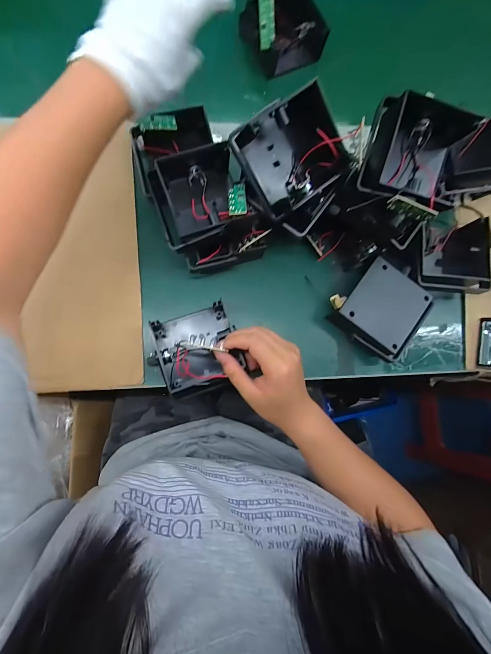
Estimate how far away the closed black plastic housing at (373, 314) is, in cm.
35.4
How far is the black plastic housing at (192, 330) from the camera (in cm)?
33.9
